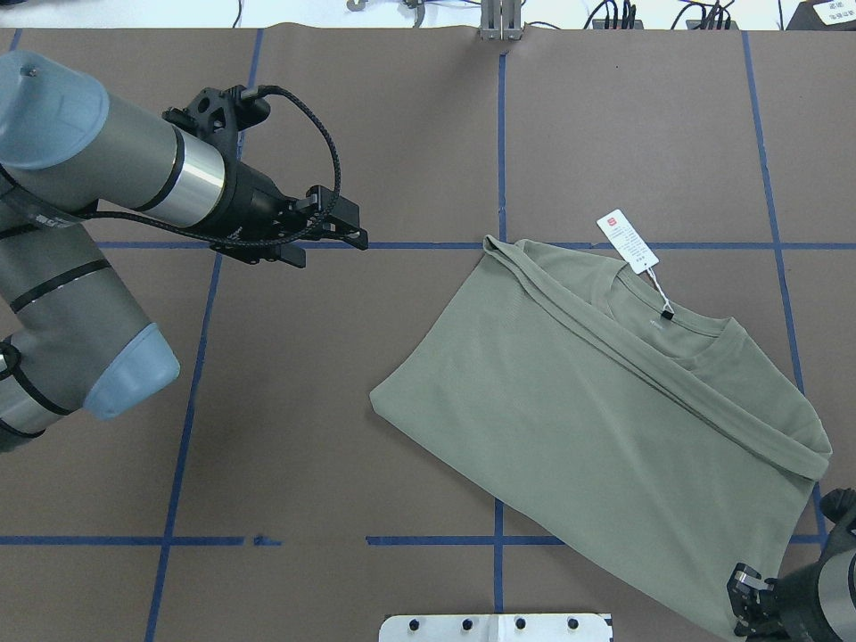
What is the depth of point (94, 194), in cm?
45.7
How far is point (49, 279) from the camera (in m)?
0.460
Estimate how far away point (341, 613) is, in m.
0.728
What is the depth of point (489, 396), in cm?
80.4
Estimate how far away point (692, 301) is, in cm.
86.8
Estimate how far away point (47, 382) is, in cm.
46.5
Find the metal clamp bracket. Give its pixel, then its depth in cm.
(418, 6), 119.0 cm
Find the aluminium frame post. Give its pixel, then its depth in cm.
(499, 20), 99.1 cm
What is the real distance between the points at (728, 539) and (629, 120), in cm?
62.6
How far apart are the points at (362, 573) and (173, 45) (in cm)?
89.1
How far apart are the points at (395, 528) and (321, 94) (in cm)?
67.2
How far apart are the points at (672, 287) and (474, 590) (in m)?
0.476
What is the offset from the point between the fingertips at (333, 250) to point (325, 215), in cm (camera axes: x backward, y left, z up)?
11.0, -2.6, 2.0
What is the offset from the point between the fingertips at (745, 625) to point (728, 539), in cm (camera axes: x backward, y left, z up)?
-10.2, -1.6, 5.4
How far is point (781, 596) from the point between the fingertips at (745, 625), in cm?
13.9
